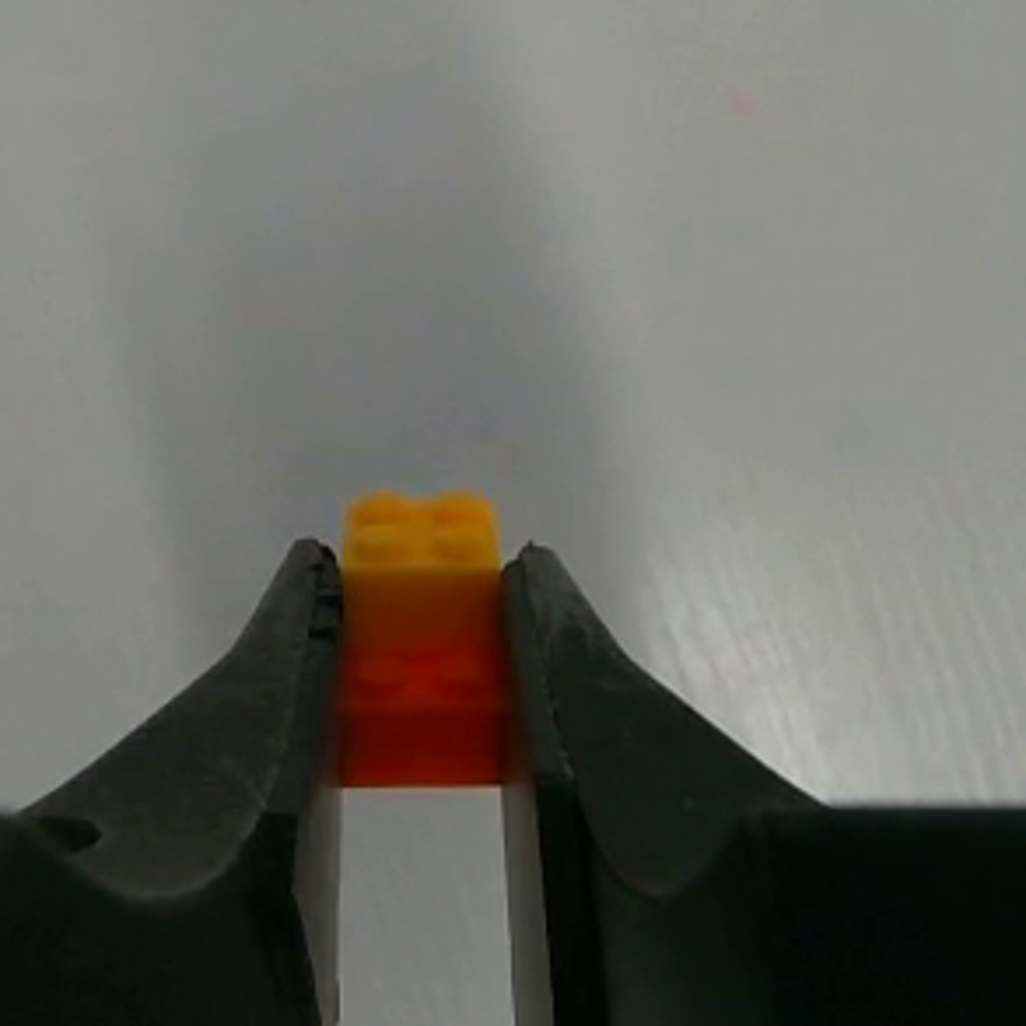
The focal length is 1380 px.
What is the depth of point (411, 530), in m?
0.14
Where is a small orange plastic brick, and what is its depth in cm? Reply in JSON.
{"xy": [421, 691], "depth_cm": 11.8}
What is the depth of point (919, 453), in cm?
27.2
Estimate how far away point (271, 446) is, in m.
0.28
